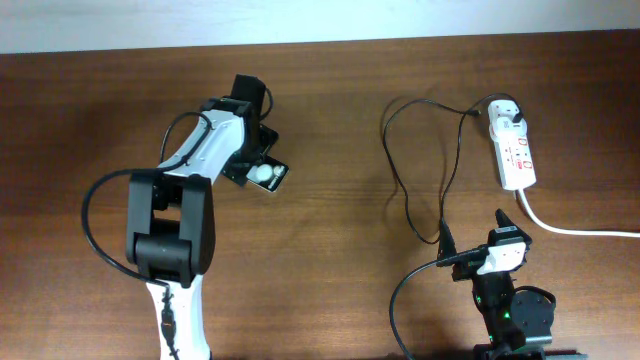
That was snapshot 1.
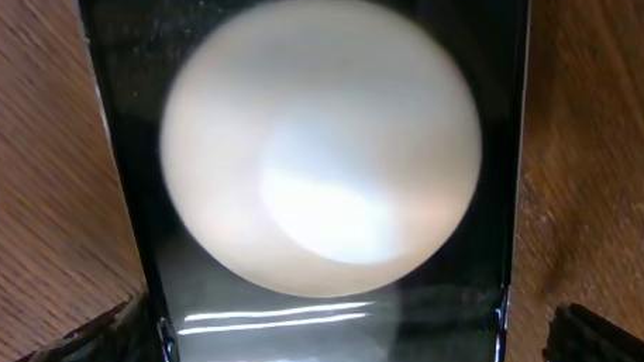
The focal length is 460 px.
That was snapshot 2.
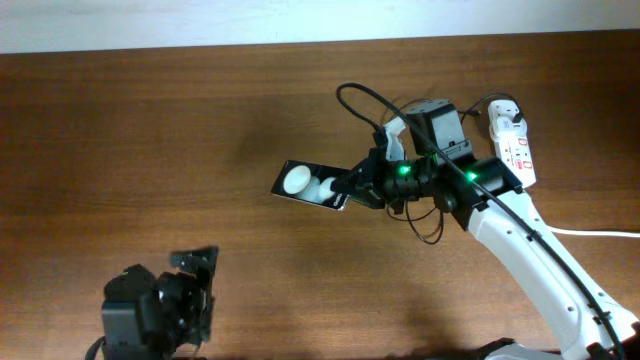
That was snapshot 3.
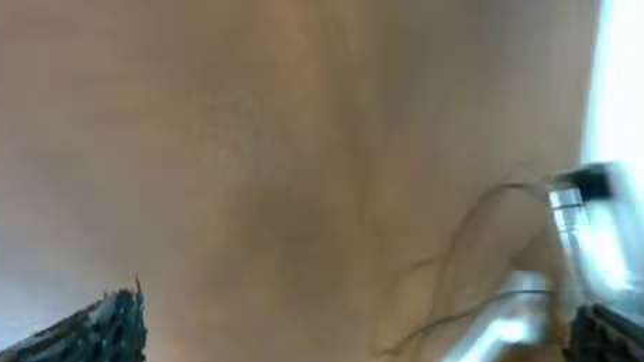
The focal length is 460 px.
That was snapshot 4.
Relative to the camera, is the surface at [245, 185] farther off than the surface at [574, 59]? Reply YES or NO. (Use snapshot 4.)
NO
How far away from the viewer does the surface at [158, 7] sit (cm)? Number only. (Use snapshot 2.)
7.6
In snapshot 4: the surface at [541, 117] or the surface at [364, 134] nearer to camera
surface at [364, 134]
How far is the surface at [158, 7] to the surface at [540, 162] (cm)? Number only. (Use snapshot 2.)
7.8
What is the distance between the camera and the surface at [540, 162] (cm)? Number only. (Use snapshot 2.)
9.2
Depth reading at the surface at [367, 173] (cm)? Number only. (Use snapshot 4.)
37.8
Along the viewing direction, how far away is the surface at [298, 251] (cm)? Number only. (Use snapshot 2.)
8.7
